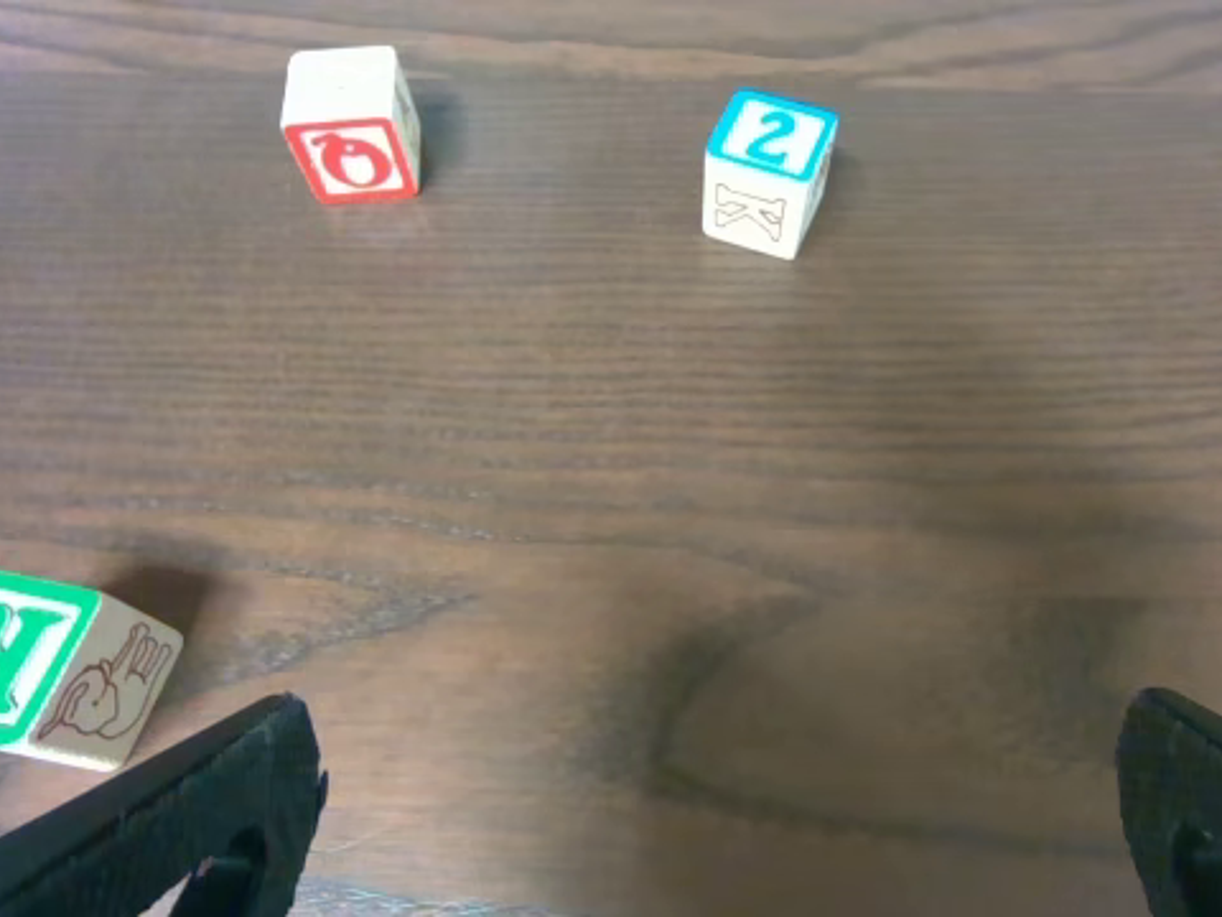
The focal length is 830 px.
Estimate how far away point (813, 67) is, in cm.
28.1
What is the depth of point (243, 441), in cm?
20.7
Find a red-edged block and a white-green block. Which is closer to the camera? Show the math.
Red-edged block: pixel (347, 103), depth ≈ 22.4 cm
White-green block: pixel (36, 663), depth ≈ 15.1 cm
Comparison: 15.1 < 22.4
Answer: white-green block
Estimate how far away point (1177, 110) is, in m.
0.276
